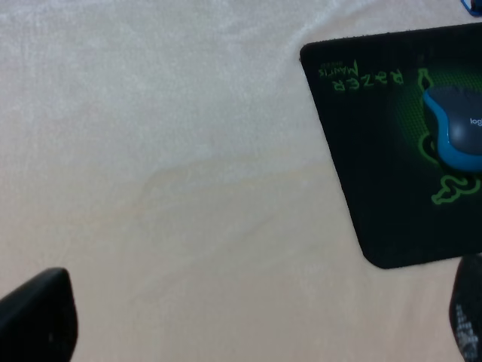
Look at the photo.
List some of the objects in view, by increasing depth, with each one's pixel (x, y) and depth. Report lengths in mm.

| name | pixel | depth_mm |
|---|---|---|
| black mouse pad | [405, 208] | 384 |
| blue computer mouse | [453, 114] | 392 |

